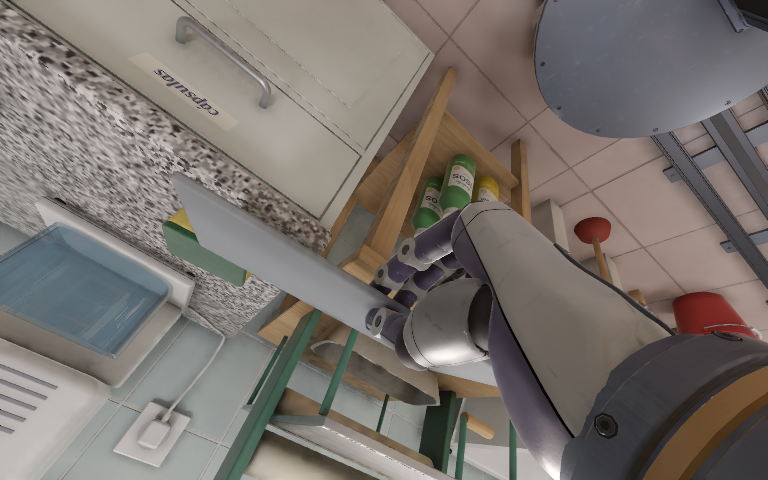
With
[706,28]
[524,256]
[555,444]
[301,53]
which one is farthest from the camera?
[706,28]

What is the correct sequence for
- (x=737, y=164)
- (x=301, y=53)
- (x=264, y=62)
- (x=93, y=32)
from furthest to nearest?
1. (x=737, y=164)
2. (x=301, y=53)
3. (x=264, y=62)
4. (x=93, y=32)

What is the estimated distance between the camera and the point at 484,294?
0.095 metres

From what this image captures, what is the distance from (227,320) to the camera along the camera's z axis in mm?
579

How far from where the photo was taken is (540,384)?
0.066 meters

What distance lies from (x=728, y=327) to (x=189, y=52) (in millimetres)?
1793

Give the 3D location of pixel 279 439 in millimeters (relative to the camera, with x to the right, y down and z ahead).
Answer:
(-145, 278, 401)

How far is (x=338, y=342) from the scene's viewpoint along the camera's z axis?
47.4 centimetres

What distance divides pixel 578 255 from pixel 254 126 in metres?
1.396

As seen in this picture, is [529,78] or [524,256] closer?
[524,256]

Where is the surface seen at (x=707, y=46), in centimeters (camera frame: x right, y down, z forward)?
(59.9, -35.8, 53.4)

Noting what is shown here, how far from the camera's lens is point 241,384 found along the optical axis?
667 mm

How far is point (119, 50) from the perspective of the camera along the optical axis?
29.4 centimetres

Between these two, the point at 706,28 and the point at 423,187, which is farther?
the point at 423,187

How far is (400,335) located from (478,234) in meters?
0.057

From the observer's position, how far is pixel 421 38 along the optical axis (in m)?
0.875

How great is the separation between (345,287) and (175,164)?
0.227m

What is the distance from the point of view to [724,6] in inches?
19.28

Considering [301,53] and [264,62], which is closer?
[264,62]

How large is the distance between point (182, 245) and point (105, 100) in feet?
0.481

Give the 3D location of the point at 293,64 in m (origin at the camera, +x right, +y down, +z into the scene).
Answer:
(-0.139, -0.270, 0.443)

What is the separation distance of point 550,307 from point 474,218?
0.185ft

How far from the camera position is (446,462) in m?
0.510
